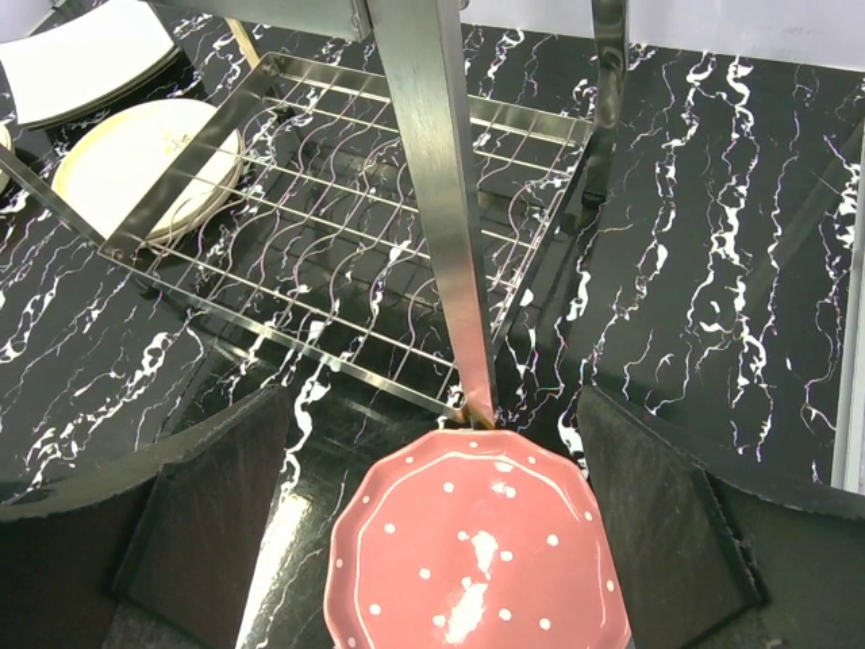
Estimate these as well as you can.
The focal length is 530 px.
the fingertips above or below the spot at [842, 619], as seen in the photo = Above.
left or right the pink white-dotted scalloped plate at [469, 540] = Right.
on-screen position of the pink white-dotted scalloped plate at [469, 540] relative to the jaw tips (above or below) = Below.
